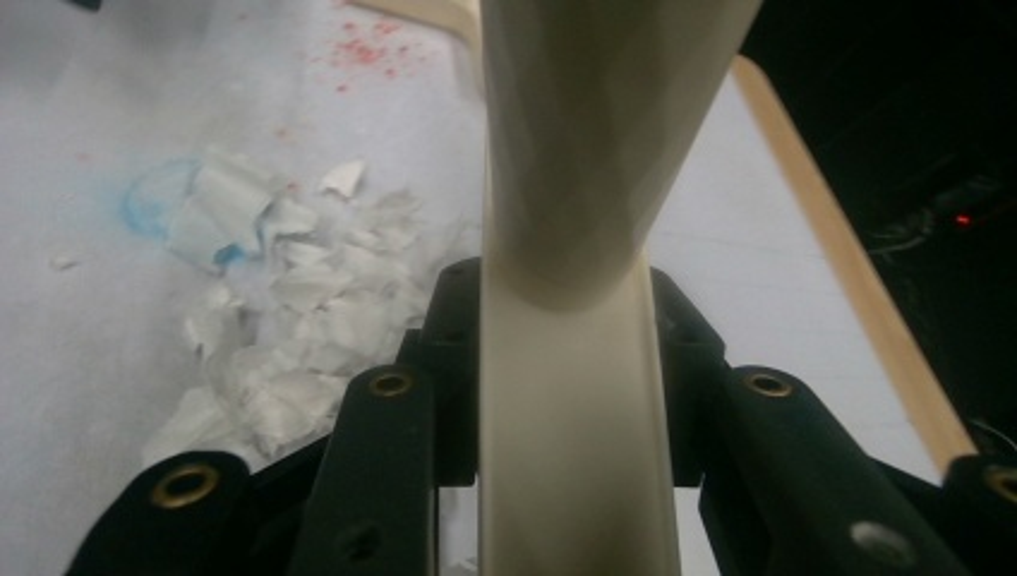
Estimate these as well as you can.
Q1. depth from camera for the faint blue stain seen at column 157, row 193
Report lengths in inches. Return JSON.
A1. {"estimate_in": 7.6}

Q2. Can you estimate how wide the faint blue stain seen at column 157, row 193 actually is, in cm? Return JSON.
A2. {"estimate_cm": 1.7}

